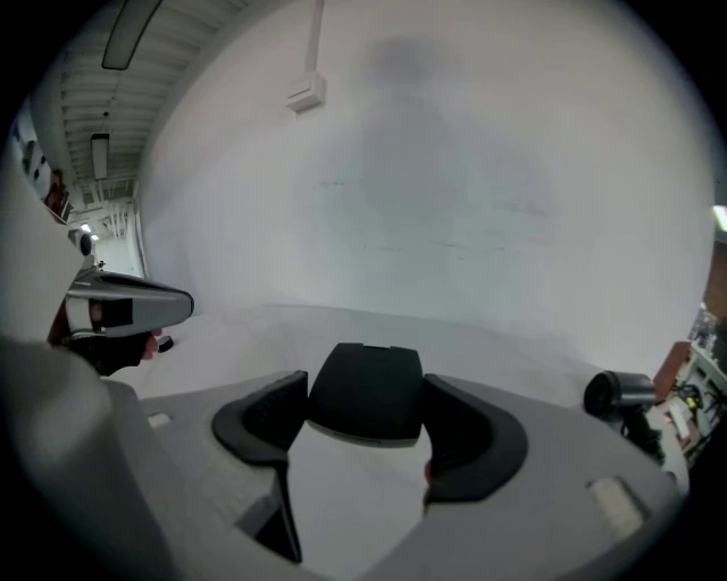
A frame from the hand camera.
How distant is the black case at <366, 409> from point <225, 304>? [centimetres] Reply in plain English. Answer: The estimated distance from the black case at <366, 409> to point <225, 304> is 90.0 centimeters.
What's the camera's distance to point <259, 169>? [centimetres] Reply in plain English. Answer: The depth of point <259, 169> is 39.9 centimeters.
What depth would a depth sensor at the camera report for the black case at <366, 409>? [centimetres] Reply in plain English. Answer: Relative to the camera, the black case at <366, 409> sits at a depth of 9.6 centimeters.
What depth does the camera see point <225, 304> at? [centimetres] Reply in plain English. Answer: Measured from the camera, point <225, 304> is 69.1 centimeters away.
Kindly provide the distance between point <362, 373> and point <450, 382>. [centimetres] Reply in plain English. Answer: In the real scene, point <362, 373> and point <450, 382> are separated by 5.8 centimeters, point to point.
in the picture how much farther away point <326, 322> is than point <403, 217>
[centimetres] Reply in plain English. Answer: Point <326, 322> sits deeper in the scene than point <403, 217>, by 5.6 centimeters.
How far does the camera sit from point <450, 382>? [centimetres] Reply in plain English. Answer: Relative to the camera, point <450, 382> sits at a depth of 9.4 centimeters.
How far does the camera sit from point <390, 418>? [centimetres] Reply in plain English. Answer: From the viewpoint of this photo, point <390, 418> is 9.2 centimeters away.
